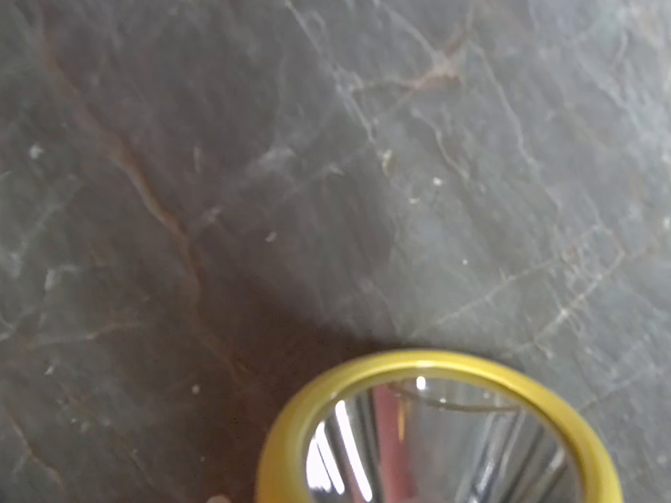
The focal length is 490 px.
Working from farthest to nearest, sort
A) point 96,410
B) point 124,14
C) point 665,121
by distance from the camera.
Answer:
1. point 96,410
2. point 124,14
3. point 665,121

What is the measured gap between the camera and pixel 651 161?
0.215 feet

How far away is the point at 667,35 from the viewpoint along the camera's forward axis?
61 mm

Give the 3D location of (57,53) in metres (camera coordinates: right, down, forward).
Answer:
(-0.042, -0.029, 0.090)

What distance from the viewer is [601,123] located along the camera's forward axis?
2.62 inches

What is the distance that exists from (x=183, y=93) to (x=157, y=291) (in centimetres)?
3.3

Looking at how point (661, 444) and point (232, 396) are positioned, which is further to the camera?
point (232, 396)

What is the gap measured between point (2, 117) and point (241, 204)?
4.3cm

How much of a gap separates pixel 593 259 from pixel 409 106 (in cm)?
3.7

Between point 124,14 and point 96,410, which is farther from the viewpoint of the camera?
point 96,410

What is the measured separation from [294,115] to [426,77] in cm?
2.2

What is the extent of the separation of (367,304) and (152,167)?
4.2 cm

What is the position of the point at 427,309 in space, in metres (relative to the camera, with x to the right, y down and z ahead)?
(0.016, 0.009, 0.082)

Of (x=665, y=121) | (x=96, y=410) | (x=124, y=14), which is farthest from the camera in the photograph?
(x=96, y=410)

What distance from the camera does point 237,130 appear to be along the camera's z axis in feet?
0.28

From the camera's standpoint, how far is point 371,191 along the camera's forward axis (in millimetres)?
80

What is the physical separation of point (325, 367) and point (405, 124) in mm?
43

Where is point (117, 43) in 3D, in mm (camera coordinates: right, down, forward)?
(-32, -30, 86)

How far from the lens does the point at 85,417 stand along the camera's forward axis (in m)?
0.11

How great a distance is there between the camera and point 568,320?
7.5cm

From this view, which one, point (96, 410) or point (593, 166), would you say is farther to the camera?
point (96, 410)

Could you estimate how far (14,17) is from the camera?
9.0 cm

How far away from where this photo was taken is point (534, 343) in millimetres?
78
